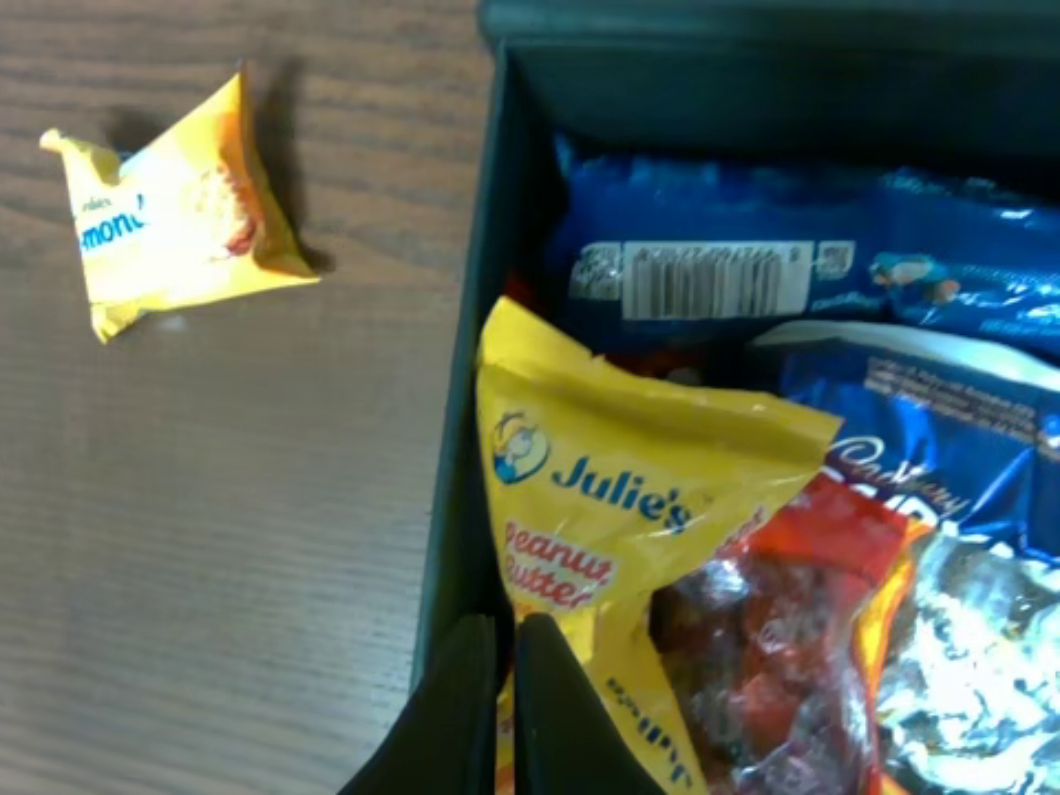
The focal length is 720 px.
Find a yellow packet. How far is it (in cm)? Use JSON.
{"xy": [188, 244], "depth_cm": 20.0}
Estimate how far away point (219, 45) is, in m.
0.227
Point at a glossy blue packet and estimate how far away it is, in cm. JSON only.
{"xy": [1047, 475], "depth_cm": 13.8}
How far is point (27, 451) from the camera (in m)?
0.240
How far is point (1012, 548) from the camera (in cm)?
14.3
